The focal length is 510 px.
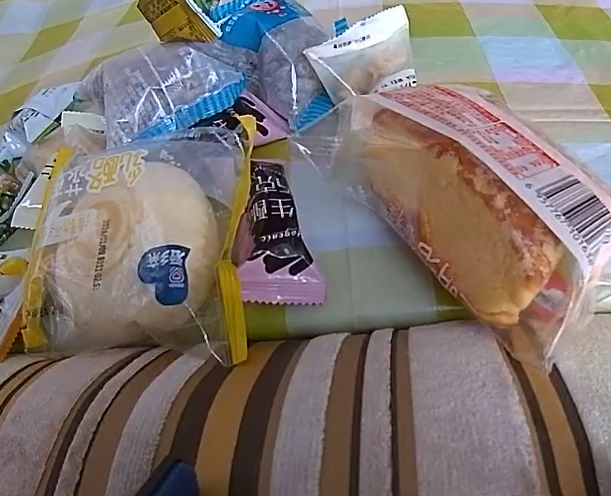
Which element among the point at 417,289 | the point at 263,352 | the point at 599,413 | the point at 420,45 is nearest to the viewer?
the point at 599,413

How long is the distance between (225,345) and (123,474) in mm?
61

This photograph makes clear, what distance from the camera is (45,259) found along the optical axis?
0.186 m

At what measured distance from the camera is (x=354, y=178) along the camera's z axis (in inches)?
8.32

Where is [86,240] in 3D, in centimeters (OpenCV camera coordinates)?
(-8.3, -0.5, 18.1)

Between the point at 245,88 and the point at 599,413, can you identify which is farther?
the point at 245,88

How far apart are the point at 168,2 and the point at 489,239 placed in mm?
186

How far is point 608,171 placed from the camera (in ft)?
0.690

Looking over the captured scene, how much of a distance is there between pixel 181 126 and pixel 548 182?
16.2 centimetres

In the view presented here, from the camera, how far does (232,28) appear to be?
23.9 cm

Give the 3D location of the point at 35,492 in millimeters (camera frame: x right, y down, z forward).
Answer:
(-77, 61, 113)

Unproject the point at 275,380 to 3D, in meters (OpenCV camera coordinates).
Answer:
(-0.009, 0.037, 0.142)

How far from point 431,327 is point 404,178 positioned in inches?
2.05

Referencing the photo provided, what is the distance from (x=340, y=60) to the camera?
233 mm

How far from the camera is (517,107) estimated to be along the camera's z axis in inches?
9.71

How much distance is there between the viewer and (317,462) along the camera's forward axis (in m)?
0.110

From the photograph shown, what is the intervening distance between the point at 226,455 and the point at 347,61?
187 millimetres

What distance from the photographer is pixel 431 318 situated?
18.4 cm

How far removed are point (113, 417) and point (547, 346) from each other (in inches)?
5.00

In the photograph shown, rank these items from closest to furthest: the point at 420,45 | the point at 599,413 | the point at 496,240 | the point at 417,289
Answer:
the point at 599,413
the point at 496,240
the point at 417,289
the point at 420,45

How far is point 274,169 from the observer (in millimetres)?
208

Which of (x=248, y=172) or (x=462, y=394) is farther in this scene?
(x=248, y=172)

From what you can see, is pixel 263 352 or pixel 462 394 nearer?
pixel 462 394
